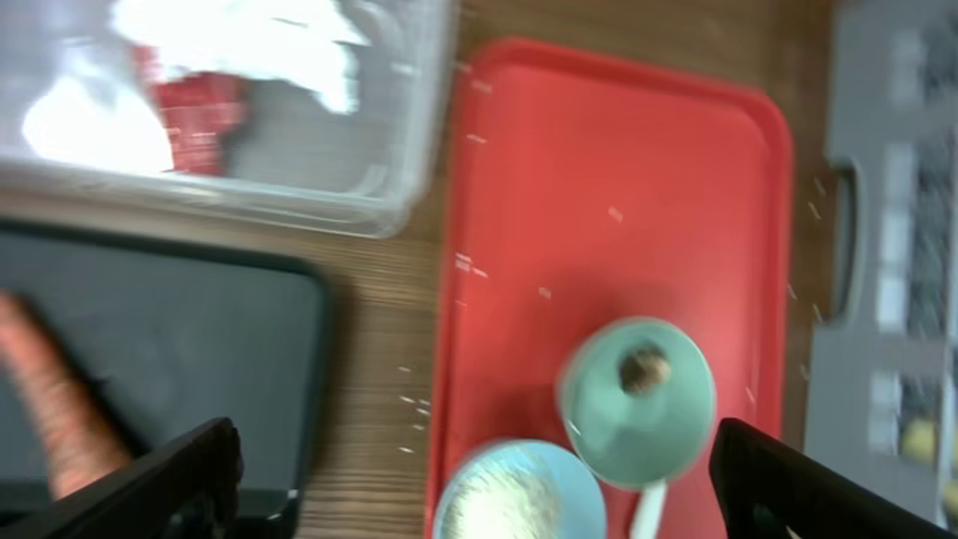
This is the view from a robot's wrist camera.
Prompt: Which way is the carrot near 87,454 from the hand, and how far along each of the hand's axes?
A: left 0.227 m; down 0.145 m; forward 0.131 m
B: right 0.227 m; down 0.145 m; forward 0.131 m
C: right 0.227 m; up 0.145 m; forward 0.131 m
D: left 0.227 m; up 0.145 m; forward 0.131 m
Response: A

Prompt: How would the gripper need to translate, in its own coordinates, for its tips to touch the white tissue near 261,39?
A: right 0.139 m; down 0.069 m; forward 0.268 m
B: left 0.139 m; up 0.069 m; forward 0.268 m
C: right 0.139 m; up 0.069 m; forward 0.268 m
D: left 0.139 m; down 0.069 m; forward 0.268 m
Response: B

